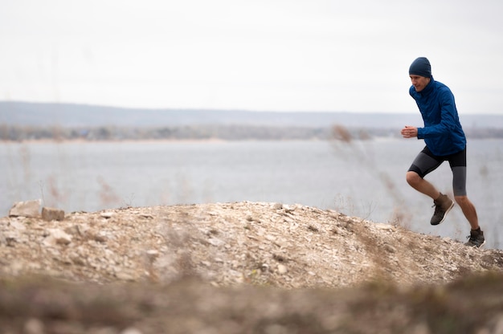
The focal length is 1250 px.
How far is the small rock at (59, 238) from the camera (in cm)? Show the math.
Endpoints: (43, 240), (71, 240)
True size ≈ 25.6 cm
Size in the image = 71 − 43 = 28 px
Depth = focal length × true size / size in the image = 1250 × 25.6 / 28 = 1142.9 cm
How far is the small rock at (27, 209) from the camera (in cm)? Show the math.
Endpoints: (10, 209), (42, 209)
True size ≈ 32.8 cm
Size in the image = 42 − 10 = 32 px
Depth = focal length × true size / size in the image = 1250 × 32.8 / 32 = 1281.2 cm
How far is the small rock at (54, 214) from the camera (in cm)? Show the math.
Endpoints: (41, 213), (64, 216)
True size ≈ 23.6 cm
Size in the image = √((64 − 41)² + (216 − 213)²) = 23 px
Depth = focal length × true size / size in the image = 1250 × 23.6 / 23 = 1282.6 cm
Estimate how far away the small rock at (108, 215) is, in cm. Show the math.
Endpoints: (100, 214), (114, 214)
True size ≈ 15.0 cm
Size in the image = 114 − 100 = 14 px
Depth = focal length × true size / size in the image = 1250 × 15.0 / 14 = 1339.3 cm
